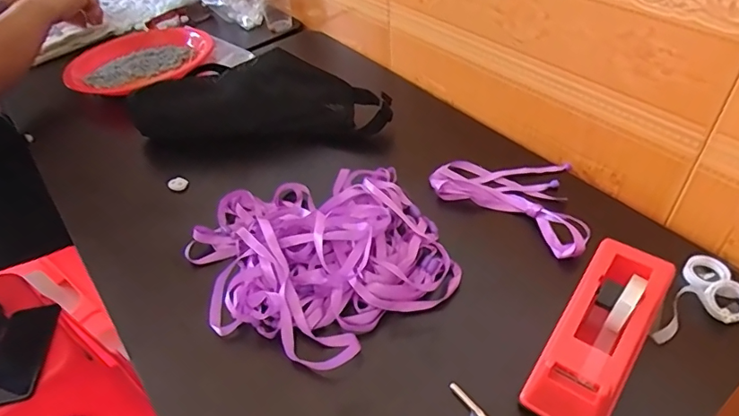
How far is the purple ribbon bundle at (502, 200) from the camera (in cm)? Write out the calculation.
Endpoints: (432, 171), (585, 250)
Actual span ≈ 19.3 cm
Span in pixels = √((585 − 432)² + (250 − 171)²) = 172 px
Focal length ≈ 510 px
Distance from the camera = focal length × actual span ÷ span in pixels = 510 × 19.3 ÷ 172 = 57.2 cm
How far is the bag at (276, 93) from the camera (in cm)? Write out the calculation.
Endpoints: (126, 104), (390, 98)
Actual span ≈ 37.2 cm
Span in pixels = √((390 − 126)² + (104 − 98)²) = 264 px
Distance from the camera = focal length × actual span ÷ span in pixels = 510 × 37.2 ÷ 264 = 71.9 cm
